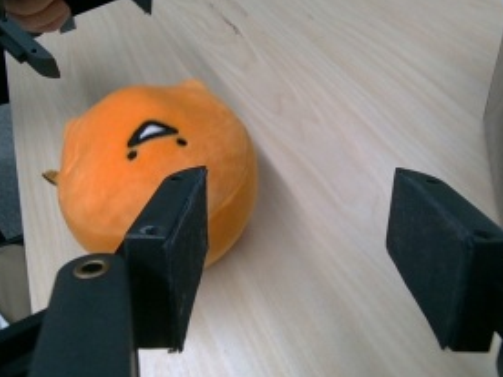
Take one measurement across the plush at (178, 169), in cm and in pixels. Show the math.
True span: about 12.2 cm
Opposite edges: (63, 157), (256, 178)
Apparent span = sqrt((256 - 63)^2 + (178 - 157)^2) = 194 px
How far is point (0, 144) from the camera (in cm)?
146.9
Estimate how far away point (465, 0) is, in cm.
42.8
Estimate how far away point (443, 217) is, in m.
0.08
